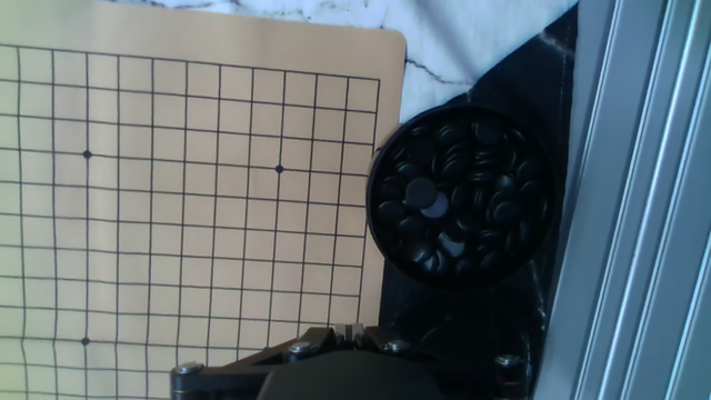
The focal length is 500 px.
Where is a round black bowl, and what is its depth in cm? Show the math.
Location: (462, 190)
Edge pixels: (367, 197), (558, 197)
Size in pixels = 558 - 367 = 191 px
Physical size: about 12.9 cm
Distance from the camera = focal length * physical size / size in pixels = 500 * 12.9 / 191 = 33.8 cm
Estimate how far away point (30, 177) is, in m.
0.36
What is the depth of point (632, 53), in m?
0.37
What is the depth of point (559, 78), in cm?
36.5
